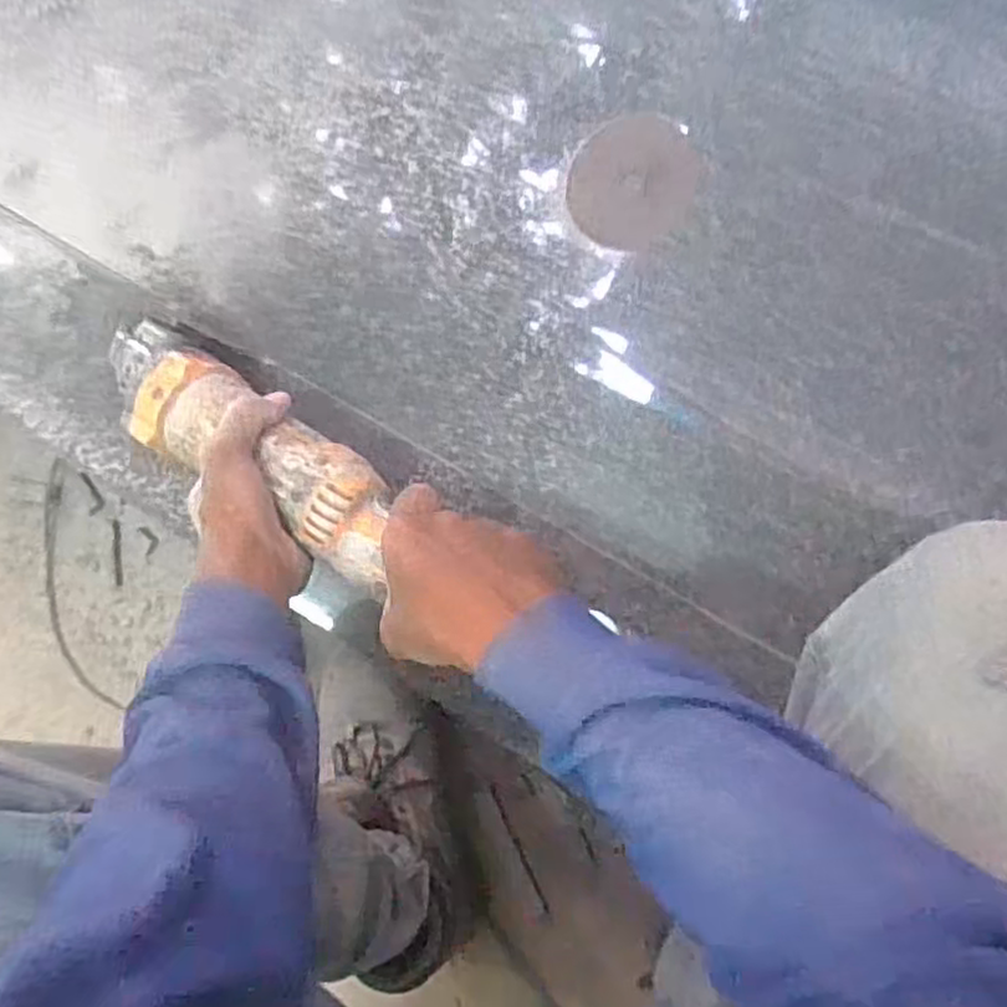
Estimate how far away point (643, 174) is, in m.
0.519
